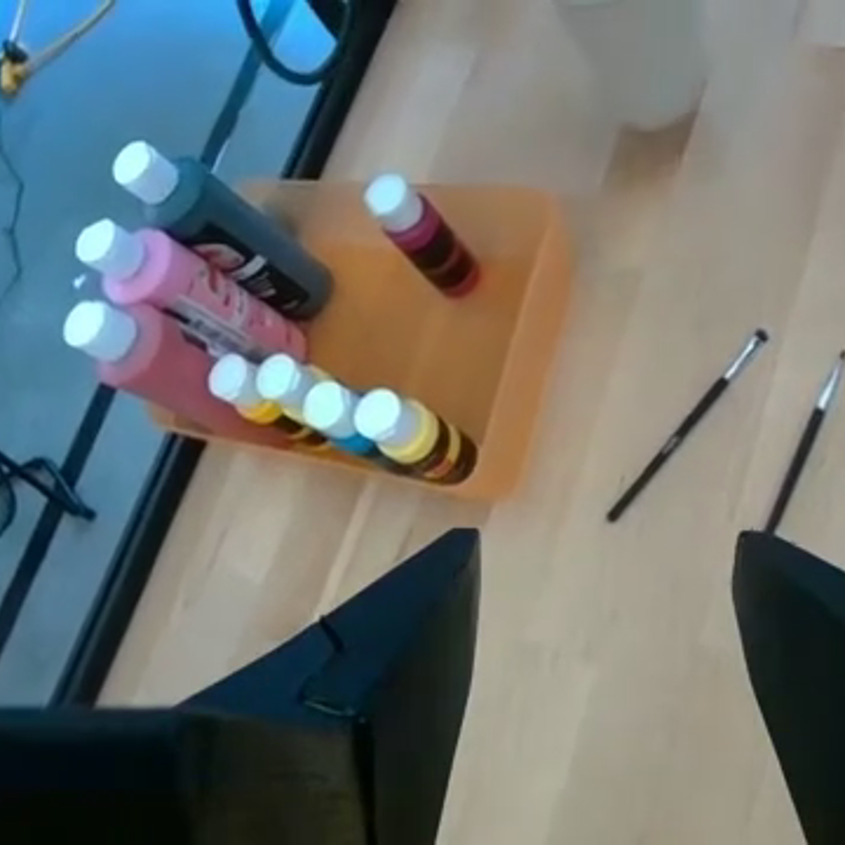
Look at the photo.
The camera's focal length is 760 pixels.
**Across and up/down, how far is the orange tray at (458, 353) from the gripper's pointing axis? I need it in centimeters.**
left 6.2 cm, down 6.9 cm

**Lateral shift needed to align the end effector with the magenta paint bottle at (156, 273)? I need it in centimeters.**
left 22.6 cm

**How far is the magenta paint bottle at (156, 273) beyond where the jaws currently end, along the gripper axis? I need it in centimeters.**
about 33.6 cm

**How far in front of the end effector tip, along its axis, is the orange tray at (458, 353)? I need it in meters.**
about 0.397 m

